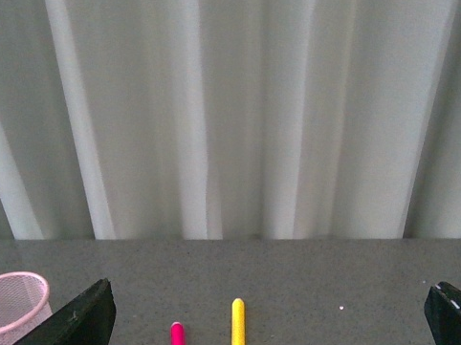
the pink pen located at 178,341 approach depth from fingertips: 22.3 cm.
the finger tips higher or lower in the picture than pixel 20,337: Higher.
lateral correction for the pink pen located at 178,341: Left.
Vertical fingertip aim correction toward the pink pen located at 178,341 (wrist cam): Down.
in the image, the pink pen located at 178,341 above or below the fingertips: Below.
